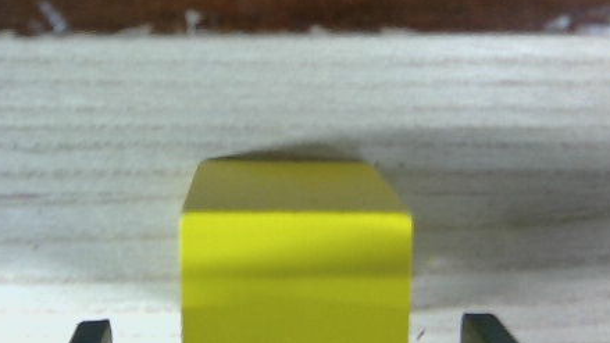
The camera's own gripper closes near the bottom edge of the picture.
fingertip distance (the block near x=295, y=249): 3.6 centimeters
